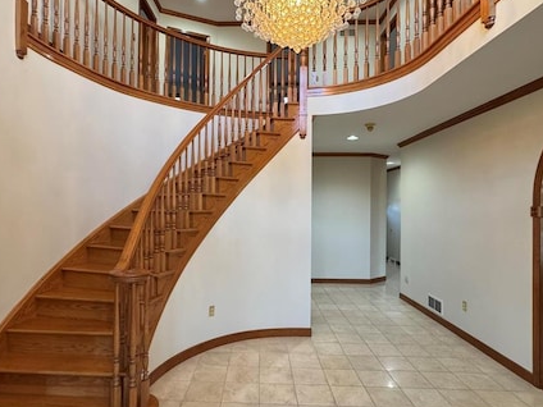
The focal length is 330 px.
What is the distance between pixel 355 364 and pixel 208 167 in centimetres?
253

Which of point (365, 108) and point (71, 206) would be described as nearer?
point (71, 206)

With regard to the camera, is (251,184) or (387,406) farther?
(251,184)

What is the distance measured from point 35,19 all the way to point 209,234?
8.17 feet

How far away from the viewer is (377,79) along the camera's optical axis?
3805mm

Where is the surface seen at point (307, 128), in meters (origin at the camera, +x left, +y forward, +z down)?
(-0.43, 4.16, -0.92)

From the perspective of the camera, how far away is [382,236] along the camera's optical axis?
7.30 m

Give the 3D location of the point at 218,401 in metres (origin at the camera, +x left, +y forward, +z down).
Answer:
(0.43, 2.63, 1.57)

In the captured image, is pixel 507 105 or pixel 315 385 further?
pixel 507 105

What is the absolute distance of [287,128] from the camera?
416 cm

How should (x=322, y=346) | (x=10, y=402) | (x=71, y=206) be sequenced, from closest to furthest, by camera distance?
(x=10, y=402) → (x=71, y=206) → (x=322, y=346)

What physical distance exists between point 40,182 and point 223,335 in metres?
2.42

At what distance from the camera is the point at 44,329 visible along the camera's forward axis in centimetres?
253

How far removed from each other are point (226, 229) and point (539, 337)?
302 cm

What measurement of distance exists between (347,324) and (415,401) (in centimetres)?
183

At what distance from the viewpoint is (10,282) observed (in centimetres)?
252

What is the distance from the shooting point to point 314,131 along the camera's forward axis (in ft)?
16.5

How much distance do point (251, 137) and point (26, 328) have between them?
290cm

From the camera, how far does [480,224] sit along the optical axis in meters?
3.87

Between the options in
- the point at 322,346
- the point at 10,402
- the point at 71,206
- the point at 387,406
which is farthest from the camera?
the point at 322,346

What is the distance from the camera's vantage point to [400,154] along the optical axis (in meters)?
6.64

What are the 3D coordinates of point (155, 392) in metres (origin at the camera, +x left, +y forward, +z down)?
(0.97, 2.71, 1.56)

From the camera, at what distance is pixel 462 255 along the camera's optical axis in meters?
4.18
